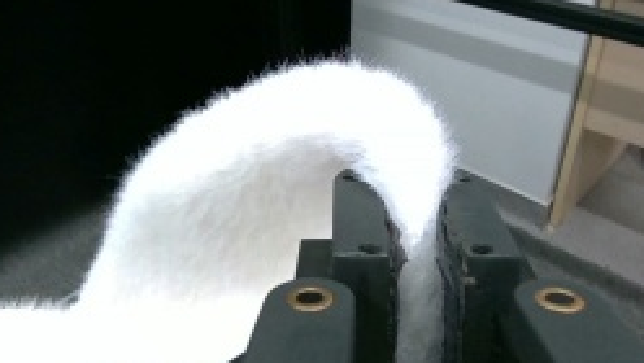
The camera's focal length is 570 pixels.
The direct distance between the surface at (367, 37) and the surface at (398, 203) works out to 1.65m.
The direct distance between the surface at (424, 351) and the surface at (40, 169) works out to 1.53m.
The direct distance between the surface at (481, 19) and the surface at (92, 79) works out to 0.98m.
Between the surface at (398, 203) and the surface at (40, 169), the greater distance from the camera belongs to the surface at (40, 169).
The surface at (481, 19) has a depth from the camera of 1.38m.
